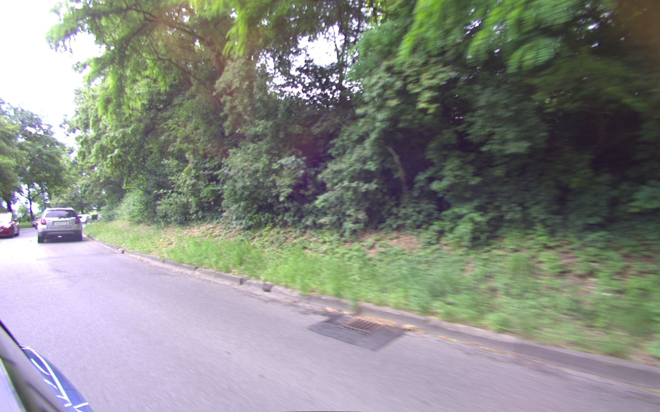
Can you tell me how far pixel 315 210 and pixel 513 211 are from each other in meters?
4.35

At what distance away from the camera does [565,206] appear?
214 inches

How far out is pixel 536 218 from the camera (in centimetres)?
567

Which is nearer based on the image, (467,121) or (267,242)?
(467,121)

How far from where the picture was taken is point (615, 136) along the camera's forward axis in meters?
6.04

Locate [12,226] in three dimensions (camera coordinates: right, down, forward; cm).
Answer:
(-2060, 139, 2265)

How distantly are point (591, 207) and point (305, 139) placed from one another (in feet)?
21.9

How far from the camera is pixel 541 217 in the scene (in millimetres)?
5529

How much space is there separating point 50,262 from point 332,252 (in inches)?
350

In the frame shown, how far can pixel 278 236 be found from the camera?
8.88 metres

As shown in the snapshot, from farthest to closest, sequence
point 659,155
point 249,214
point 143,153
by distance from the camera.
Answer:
point 143,153
point 249,214
point 659,155

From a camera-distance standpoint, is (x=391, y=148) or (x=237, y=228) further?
(x=237, y=228)

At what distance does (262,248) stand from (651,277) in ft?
22.2

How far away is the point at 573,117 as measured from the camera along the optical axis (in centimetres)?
586

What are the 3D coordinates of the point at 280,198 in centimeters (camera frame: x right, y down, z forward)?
(-103, -14, 803)

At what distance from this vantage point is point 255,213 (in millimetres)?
9917

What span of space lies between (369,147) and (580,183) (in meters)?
3.53

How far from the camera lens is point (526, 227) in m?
5.61

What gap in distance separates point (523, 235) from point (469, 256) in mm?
932

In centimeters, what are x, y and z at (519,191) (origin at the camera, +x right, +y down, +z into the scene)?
(332, -22, 584)

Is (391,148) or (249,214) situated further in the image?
(249,214)

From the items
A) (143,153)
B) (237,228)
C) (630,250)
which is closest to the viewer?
(630,250)

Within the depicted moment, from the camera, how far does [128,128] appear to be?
637 inches
